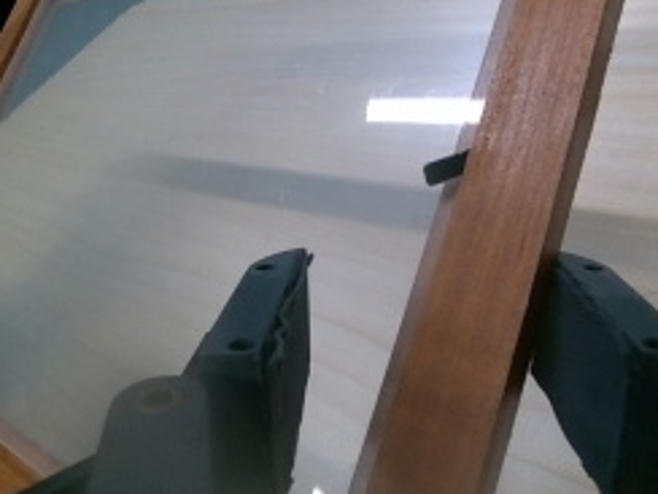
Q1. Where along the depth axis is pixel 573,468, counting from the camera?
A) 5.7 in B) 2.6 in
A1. A) 5.7 in

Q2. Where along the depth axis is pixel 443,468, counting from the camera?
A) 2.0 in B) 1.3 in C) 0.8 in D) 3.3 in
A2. D) 3.3 in

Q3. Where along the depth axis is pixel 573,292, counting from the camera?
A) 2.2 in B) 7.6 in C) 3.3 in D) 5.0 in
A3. C) 3.3 in

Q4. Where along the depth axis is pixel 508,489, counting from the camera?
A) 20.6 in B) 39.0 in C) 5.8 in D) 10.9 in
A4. C) 5.8 in

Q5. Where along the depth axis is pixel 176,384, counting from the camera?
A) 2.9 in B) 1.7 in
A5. A) 2.9 in

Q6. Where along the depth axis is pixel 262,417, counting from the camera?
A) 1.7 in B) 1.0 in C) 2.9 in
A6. C) 2.9 in

